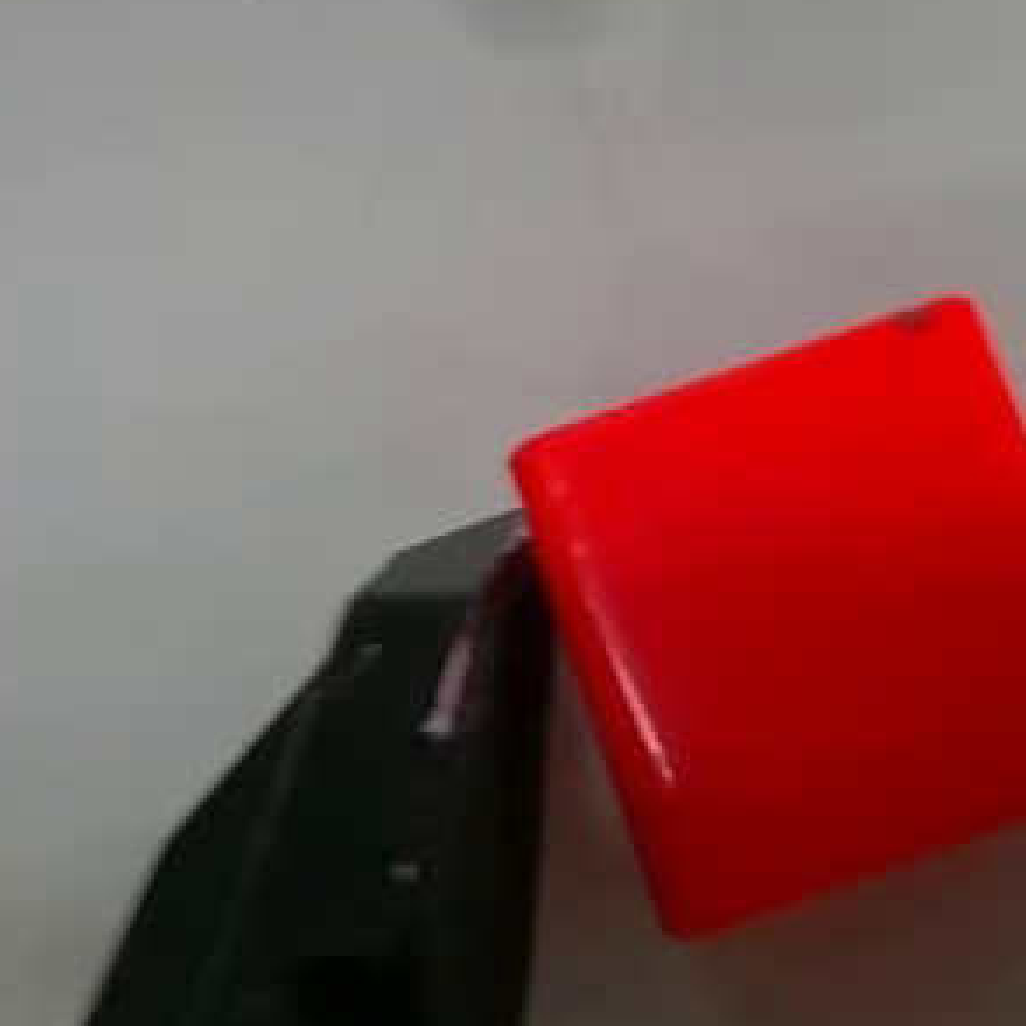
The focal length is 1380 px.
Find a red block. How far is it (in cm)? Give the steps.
Pixel: (842, 635)
Edges: (746, 366), (918, 851)
Apparent size = sqrt((918 - 746)**2 + (851 - 366)**2) = 515 px
Physical size ~ 2.9 cm
Depth = focal length * physical size / apparent size = 1380 * 2.9 / 515 = 7.8 cm
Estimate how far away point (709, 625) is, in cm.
7.7
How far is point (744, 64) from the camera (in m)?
0.111
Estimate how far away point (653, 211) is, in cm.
10.8
